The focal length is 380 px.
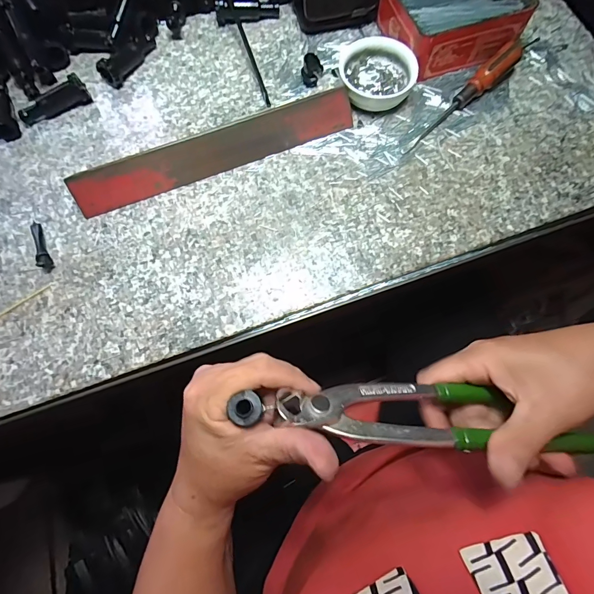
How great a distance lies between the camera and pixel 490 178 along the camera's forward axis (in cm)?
34.6

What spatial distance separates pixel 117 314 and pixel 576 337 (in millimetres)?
325

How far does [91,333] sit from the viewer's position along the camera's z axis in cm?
30.4

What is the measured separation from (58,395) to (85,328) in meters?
0.054

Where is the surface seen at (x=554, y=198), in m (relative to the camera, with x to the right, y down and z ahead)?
(0.233, -0.089, 0.339)

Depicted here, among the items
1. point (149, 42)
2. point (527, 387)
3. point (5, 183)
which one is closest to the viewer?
point (527, 387)

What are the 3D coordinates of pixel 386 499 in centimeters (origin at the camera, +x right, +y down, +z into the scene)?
(6.6, 15.0, 27.8)

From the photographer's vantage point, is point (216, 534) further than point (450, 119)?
No

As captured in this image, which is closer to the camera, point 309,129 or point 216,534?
point 216,534

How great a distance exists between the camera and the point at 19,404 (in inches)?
11.28

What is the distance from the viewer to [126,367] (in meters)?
0.295

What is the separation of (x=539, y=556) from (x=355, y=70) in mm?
406

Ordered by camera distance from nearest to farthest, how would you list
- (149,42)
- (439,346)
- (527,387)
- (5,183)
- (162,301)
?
(527,387) < (162,301) < (5,183) < (149,42) < (439,346)

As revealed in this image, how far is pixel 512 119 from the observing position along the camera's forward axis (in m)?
0.366

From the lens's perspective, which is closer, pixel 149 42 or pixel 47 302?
pixel 47 302

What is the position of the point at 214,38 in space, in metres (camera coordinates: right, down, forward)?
(-0.088, -0.277, 0.402)

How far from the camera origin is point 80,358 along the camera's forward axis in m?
0.297

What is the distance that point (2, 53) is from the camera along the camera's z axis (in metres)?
0.365

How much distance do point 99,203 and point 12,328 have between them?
0.409 ft

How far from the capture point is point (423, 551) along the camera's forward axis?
21.4cm

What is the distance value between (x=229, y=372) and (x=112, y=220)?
0.687ft

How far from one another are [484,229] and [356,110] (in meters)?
0.168

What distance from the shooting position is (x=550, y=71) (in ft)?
1.267
